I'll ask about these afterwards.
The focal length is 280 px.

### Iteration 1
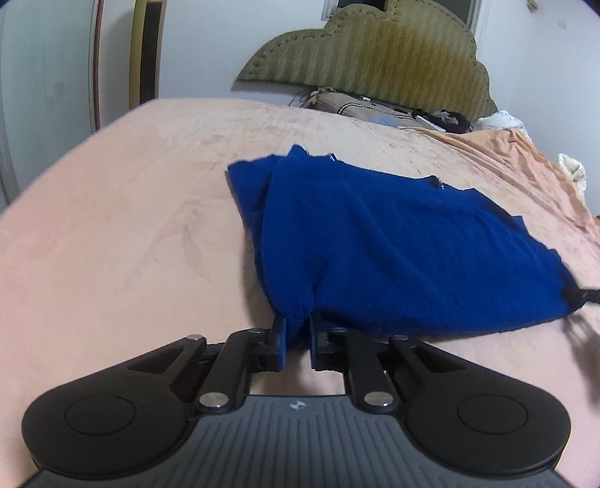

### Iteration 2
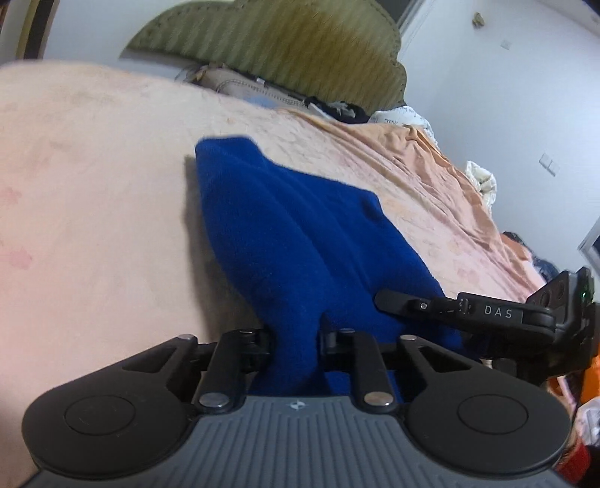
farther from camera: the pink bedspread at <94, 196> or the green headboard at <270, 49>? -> the green headboard
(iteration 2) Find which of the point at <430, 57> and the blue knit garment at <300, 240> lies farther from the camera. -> the point at <430, 57>
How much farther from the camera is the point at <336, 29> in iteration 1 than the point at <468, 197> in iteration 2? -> 37.0 cm
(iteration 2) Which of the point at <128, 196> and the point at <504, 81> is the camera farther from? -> the point at <504, 81>
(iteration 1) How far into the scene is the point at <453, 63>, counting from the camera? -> 136.8 cm
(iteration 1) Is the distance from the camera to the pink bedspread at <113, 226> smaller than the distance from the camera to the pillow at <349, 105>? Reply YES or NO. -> YES
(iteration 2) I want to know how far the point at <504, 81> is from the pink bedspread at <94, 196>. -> 264.3 cm
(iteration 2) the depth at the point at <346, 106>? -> 118.3 cm
